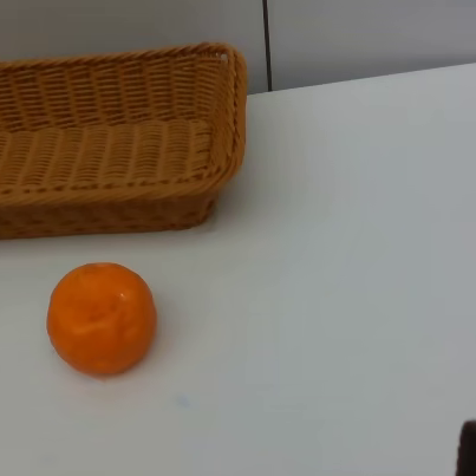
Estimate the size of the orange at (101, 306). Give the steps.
Physical span ≈ 7.4 cm
Endpoints: (101, 262), (101, 375)
Span in pixels = 375 - 262 = 113 px
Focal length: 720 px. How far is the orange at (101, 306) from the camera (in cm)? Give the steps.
Distance from the camera = focal length × physical span / span in pixels = 720 × 7.4 / 113 = 47.2 cm
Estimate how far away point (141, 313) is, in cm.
45.6
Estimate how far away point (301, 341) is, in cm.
47.3
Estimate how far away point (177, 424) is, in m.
0.442
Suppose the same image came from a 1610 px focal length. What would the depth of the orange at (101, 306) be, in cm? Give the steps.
Distance from the camera = focal length × physical span / span in pixels = 1610 × 7.4 / 113 = 105.4 cm
